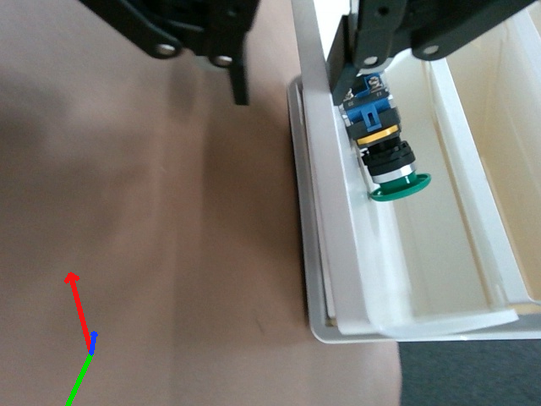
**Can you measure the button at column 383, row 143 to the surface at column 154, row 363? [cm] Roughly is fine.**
17 cm

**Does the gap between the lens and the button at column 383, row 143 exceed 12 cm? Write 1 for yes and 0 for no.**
1

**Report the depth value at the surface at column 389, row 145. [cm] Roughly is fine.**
20 cm

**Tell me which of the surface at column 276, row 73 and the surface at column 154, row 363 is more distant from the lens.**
the surface at column 276, row 73

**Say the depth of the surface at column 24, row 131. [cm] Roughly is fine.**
12 cm

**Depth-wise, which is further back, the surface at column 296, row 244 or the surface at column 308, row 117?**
the surface at column 296, row 244

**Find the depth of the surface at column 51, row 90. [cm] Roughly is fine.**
13 cm

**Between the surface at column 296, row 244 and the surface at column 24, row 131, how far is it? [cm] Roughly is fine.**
23 cm

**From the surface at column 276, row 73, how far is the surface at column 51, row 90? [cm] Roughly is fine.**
27 cm

